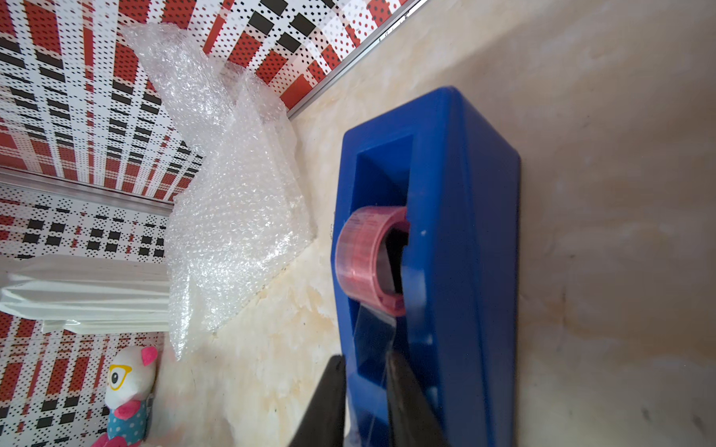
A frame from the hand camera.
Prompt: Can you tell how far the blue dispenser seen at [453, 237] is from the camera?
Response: Relative to the camera, the blue dispenser seen at [453, 237] sits at a depth of 86 millimetres.

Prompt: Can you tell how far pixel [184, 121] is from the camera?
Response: Relative to the camera, pixel [184, 121] sits at a depth of 368 millimetres.

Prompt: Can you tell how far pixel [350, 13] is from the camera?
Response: Relative to the camera, pixel [350, 13] sits at a depth of 278 millimetres.

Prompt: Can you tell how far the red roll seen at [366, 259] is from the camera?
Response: Relative to the camera, the red roll seen at [366, 259] sits at a depth of 89 millimetres.

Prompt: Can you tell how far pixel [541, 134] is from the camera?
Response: Relative to the camera, pixel [541, 134] sits at a depth of 127 millimetres.

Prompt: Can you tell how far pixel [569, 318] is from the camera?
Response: Relative to the camera, pixel [569, 318] sits at a depth of 106 millimetres.

